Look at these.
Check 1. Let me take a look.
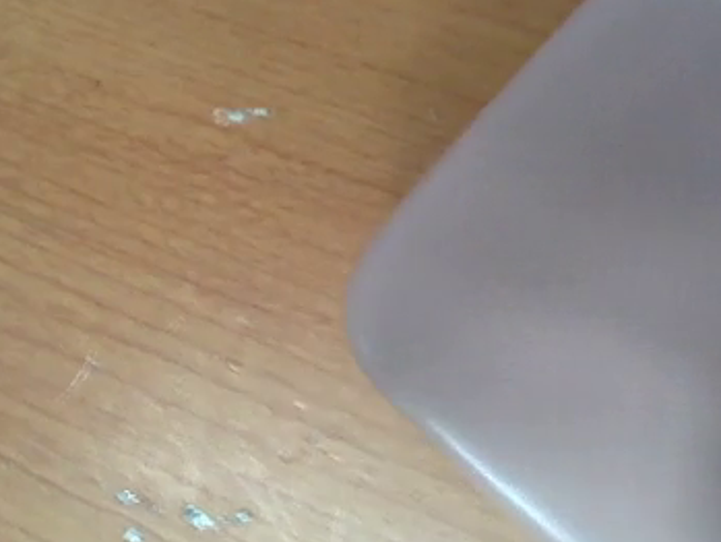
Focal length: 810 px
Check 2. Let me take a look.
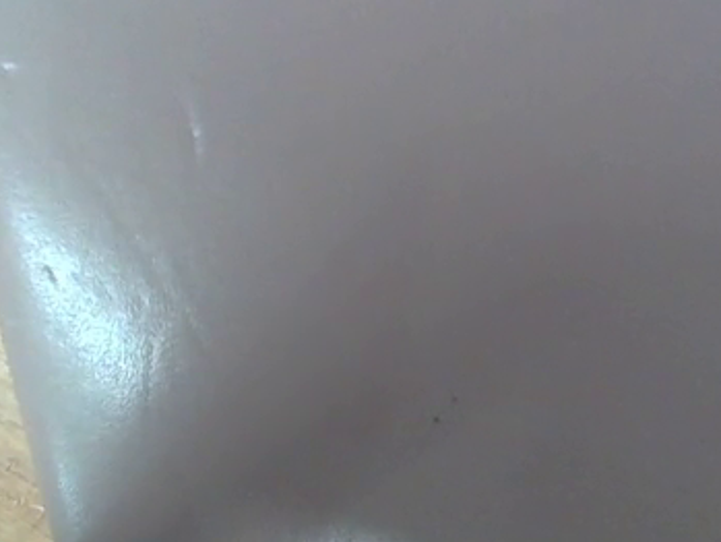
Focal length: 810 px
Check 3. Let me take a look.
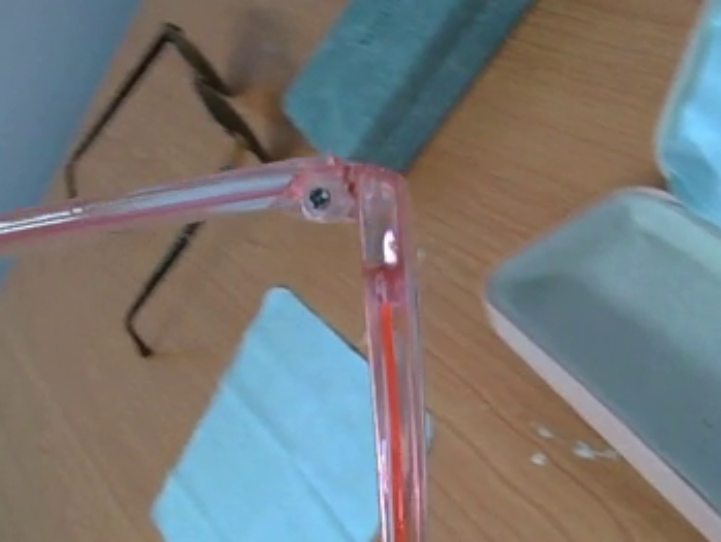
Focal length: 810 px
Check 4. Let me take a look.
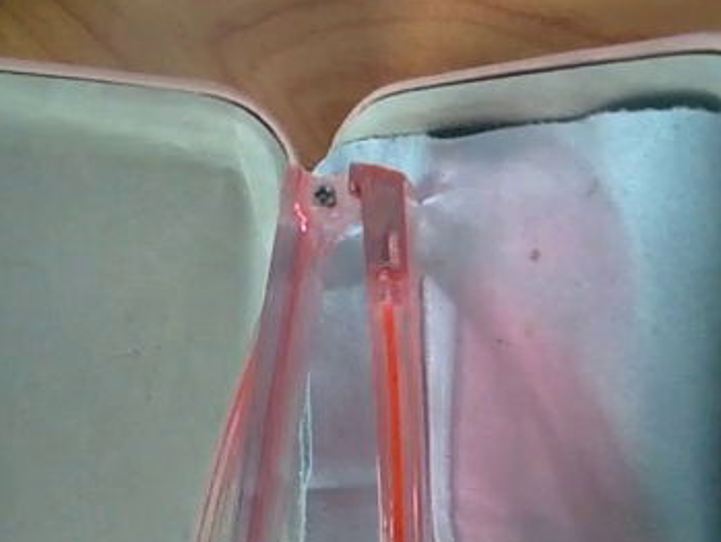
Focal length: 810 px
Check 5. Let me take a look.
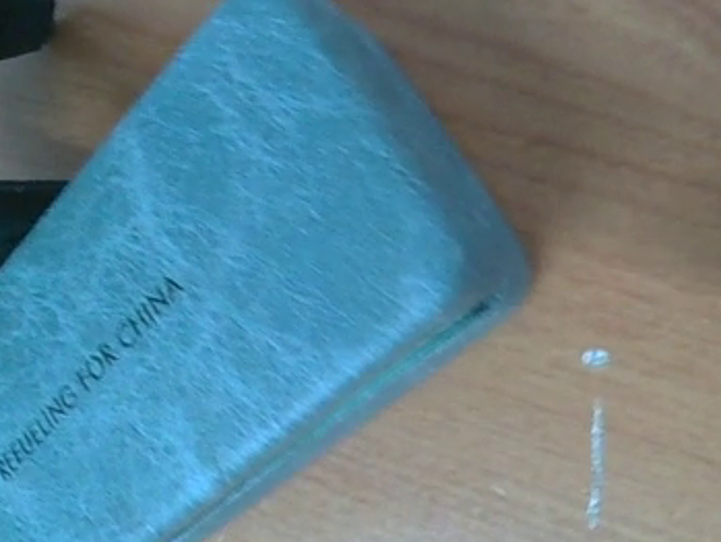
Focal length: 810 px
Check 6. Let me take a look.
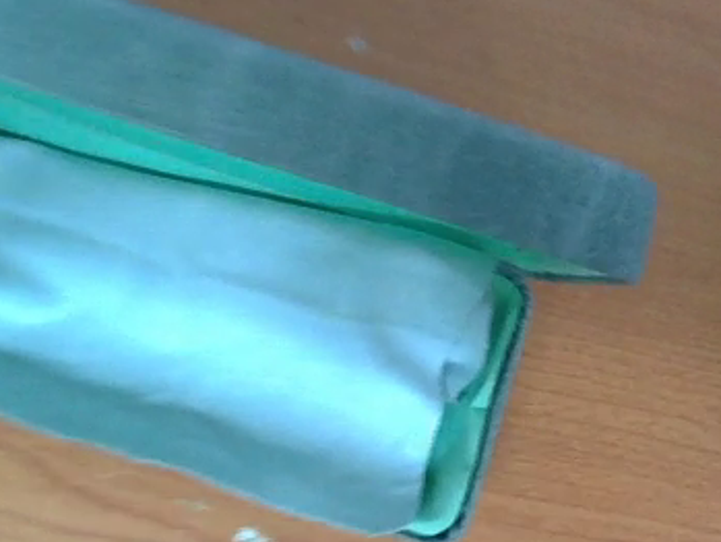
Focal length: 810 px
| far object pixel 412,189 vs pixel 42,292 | pixel 42,292 |
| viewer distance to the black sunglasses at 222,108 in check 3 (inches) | 16.3 |
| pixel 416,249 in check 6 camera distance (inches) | 6.9 |
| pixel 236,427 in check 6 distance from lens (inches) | 7.3 |
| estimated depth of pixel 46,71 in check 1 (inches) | 5.9 |
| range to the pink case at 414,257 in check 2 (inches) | 2.5 |
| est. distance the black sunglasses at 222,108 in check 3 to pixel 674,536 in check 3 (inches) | 11.6 |
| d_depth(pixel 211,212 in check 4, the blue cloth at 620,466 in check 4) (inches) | 1.3 |
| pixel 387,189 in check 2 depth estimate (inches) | 2.5 |
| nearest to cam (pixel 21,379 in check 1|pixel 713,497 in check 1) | pixel 713,497 in check 1 |
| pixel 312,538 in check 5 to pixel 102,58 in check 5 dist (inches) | 4.8 |
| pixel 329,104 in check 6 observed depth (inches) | 4.7 |
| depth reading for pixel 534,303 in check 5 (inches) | 5.8 |
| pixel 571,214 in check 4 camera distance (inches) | 4.0 |
